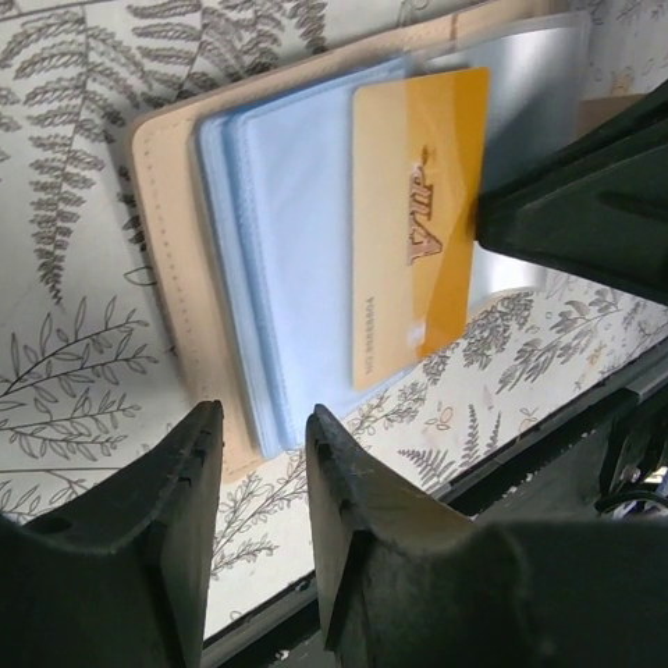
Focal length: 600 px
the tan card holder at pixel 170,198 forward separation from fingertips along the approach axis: 0.9 inches
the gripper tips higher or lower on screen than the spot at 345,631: higher
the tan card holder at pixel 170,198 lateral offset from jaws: 0.7 inches to the left
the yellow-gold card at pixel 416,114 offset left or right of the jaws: 1.6 inches to the right
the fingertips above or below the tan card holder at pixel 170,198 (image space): below
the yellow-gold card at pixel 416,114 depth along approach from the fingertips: 2.5 inches
